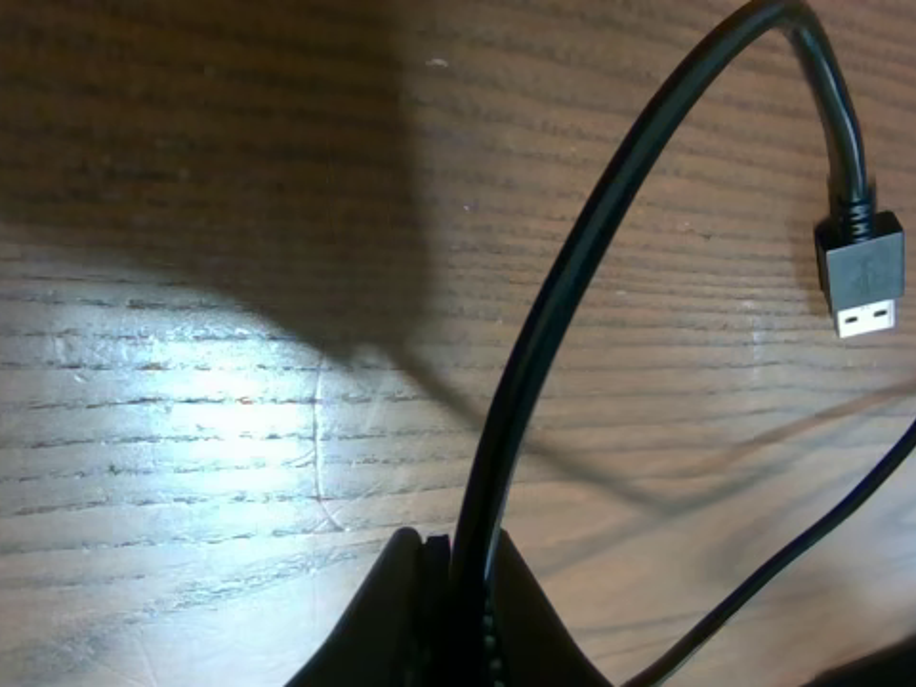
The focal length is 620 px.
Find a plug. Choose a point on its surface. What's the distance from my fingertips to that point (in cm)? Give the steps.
Where the fingertips would meet: pixel (447, 564), depth ≈ 9.5 cm
Plug: pixel (861, 256), depth ≈ 13.3 cm
Ahead = object depth - fingertip depth = 13.3 - 9.5 = 3.8 cm
Right of the fingertips ≈ 8.9 cm
Down from the fingertips ≈ -5.3 cm
Distance = √(ahead² + right² + down²) = √(3.8² + 8.9² + (-5.3)²) = 11.0 cm
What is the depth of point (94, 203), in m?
0.077
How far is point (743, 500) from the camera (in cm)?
19.2
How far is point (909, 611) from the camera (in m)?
0.353
